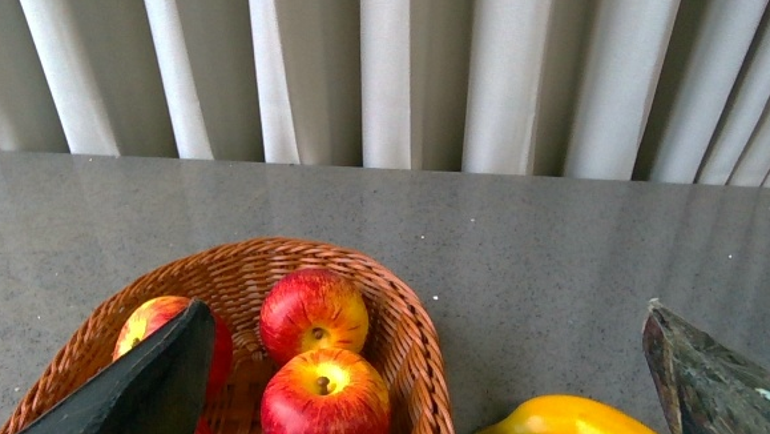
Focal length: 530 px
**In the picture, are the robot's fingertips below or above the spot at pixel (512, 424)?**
Above.

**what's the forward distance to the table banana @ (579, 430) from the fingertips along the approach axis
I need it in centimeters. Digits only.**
13.7

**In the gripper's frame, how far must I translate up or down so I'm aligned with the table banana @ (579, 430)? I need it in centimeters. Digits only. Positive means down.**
21.3

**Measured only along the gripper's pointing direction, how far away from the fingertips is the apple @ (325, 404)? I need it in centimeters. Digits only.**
10.8

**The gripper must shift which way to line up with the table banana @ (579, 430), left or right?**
right

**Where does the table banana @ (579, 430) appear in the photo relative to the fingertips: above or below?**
Below.

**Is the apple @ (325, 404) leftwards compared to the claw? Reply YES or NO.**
YES.

